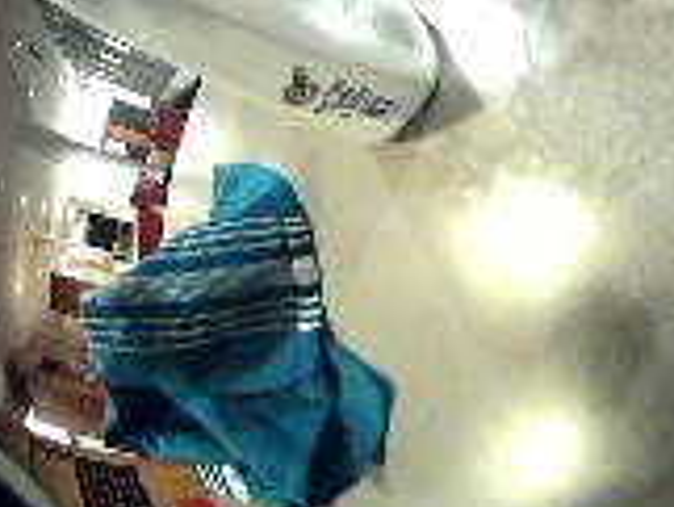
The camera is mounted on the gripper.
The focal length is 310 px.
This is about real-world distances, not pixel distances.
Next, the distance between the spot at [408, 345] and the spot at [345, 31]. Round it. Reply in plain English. Straight-line distance, the spot at [408, 345] to the spot at [345, 31]: 0.13 meters.
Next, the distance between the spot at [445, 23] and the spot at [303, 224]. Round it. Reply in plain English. Straight-line distance, the spot at [445, 23] to the spot at [303, 224]: 0.14 meters.
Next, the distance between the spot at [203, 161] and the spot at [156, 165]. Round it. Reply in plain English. Straight-line distance, the spot at [203, 161] to the spot at [156, 165]: 4.05 meters.
